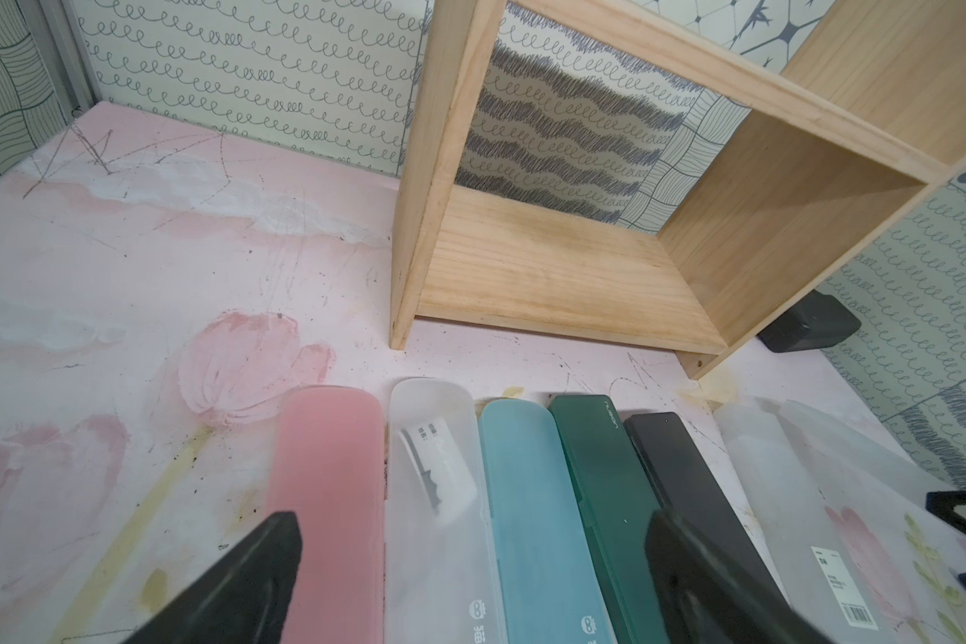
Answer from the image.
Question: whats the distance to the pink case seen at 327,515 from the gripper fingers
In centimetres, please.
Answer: 18.9 centimetres.

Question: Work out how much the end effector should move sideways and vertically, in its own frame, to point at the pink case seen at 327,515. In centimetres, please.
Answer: Left 9.6 centimetres, then down 12.8 centimetres.

